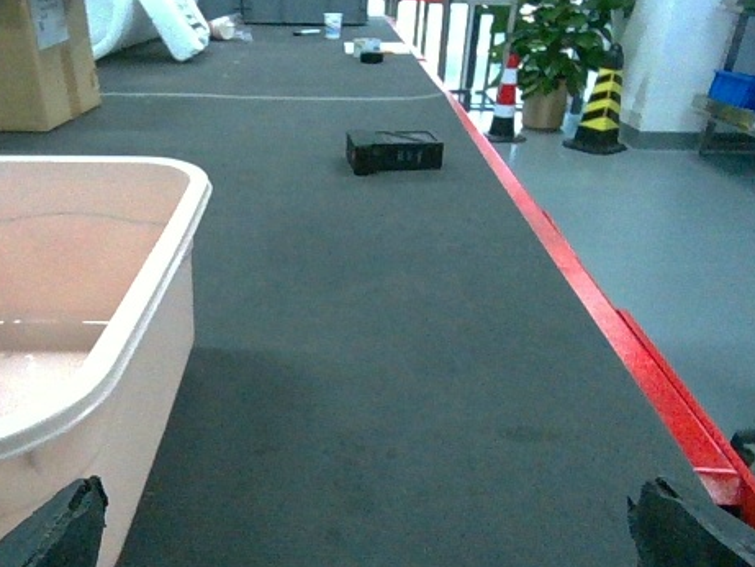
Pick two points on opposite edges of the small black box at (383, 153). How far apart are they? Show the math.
Actual size ≈ 14.5 cm
Edges: (346, 153), (441, 153)
Size in pixels = 441 − 346 = 95 px
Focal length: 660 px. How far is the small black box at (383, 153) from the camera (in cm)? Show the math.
Distance = focal length × actual size / size in pixels = 660 × 14.5 / 95 = 100.7 cm
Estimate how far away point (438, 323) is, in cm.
59.8
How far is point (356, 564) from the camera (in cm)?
36.2
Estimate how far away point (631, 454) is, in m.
0.439
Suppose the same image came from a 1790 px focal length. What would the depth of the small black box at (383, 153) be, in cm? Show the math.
Distance = focal length × actual size / size in pixels = 1790 × 14.5 / 95 = 273.2 cm
